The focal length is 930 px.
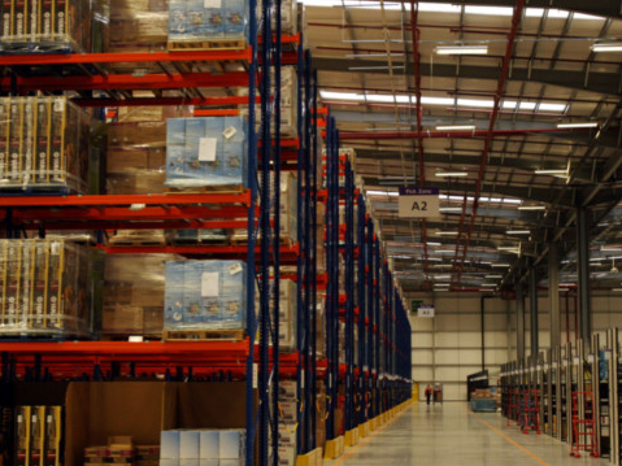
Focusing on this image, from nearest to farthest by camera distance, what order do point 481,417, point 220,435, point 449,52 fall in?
point 220,435
point 449,52
point 481,417

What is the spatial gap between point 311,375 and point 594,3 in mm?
10152

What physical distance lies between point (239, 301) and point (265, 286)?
1.17m

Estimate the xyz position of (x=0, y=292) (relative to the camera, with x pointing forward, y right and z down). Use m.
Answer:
(10.13, -3.34, 0.64)

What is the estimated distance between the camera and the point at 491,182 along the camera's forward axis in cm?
3483

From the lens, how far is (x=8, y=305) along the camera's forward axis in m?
10.1

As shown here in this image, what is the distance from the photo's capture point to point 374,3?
20.5 metres

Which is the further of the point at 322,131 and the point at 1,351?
the point at 322,131

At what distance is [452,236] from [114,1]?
3627 centimetres

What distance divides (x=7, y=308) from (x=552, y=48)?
1607 centimetres

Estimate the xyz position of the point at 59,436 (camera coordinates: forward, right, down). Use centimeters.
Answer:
(1026, -276, 224)

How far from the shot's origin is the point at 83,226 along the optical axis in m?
12.4

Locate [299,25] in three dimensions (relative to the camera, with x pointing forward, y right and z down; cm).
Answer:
(1349, -17, -300)

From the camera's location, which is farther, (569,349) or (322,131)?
(569,349)

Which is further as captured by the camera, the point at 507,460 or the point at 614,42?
the point at 614,42

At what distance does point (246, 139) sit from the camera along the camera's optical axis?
10.2 metres

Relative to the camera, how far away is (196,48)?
1032 cm

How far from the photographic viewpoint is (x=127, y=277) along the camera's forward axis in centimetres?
1044

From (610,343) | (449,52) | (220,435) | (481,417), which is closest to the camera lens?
(220,435)

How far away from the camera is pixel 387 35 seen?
21764mm

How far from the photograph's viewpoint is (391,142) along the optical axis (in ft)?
100

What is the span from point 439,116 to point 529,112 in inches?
105

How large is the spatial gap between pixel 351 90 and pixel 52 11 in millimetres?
16333
